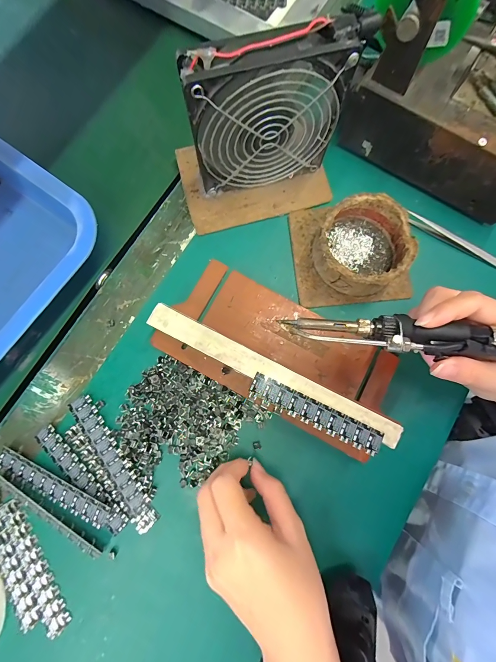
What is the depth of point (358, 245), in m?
0.26
